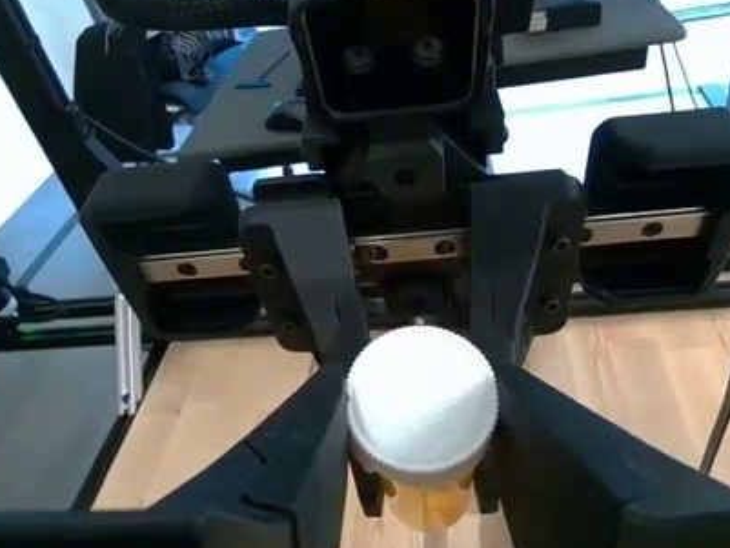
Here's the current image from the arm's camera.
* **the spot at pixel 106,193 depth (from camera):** 6.7 in
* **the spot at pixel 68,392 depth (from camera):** 72.5 in
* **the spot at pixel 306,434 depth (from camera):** 3.0 in
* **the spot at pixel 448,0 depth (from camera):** 5.6 in
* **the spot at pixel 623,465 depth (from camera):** 2.6 in
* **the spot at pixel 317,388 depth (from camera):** 3.6 in
